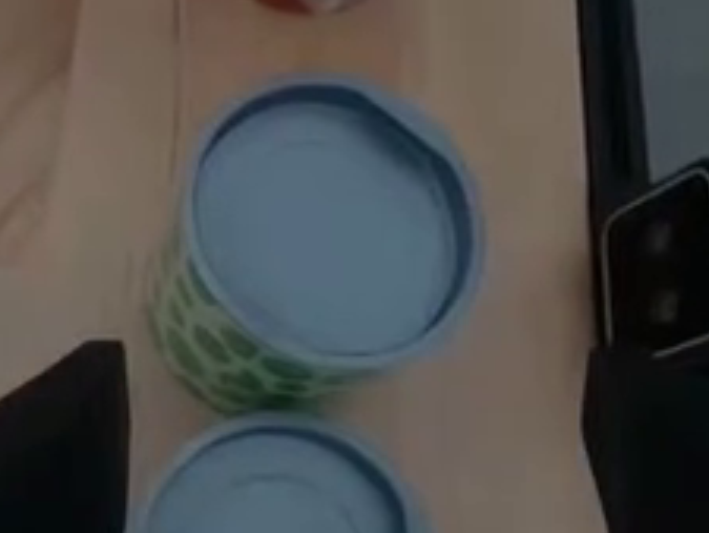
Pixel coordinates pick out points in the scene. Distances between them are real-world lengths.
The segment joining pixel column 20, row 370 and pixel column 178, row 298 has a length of 4.6 cm.
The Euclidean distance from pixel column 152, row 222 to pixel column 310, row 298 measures 6.7 cm.
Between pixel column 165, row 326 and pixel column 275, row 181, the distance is 4.5 cm.
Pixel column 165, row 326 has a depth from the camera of 23.0 cm.
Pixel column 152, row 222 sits 25.3 cm from the camera.
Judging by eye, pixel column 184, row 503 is 20.4 cm from the camera.
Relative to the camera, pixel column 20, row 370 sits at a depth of 23.0 cm.
